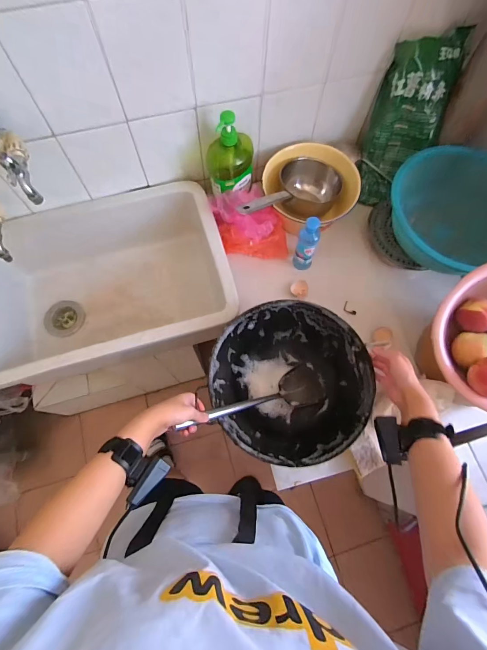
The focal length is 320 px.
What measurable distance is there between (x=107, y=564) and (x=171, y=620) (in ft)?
0.408

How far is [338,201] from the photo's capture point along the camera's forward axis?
0.834 meters

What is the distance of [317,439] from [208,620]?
1.631 ft

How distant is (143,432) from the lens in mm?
475

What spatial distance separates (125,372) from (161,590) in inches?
41.29

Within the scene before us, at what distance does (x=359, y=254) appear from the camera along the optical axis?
87.0 centimetres

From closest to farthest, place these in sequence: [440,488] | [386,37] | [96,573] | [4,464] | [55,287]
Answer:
[96,573]
[440,488]
[386,37]
[55,287]
[4,464]

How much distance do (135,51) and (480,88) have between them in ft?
2.275

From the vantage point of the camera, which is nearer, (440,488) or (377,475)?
(440,488)

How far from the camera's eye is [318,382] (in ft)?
2.405

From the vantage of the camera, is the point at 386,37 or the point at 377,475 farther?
the point at 377,475

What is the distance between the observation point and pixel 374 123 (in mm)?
802

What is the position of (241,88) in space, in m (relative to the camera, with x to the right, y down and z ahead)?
(-0.004, -0.490, 0.686)

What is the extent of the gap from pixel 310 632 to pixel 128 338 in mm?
607

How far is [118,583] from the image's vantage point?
0.278 metres

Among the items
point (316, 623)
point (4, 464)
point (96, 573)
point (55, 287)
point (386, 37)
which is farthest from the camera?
point (4, 464)

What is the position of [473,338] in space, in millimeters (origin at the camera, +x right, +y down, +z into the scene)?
(445, 28, 625)

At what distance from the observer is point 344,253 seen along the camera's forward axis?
2.915 feet

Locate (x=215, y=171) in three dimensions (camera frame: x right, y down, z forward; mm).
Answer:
(-62, -349, 748)

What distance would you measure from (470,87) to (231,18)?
516 mm

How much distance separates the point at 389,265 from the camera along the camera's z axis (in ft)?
2.749

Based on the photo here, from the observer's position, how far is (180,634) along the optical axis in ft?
0.725

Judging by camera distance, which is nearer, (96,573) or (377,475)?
(96,573)
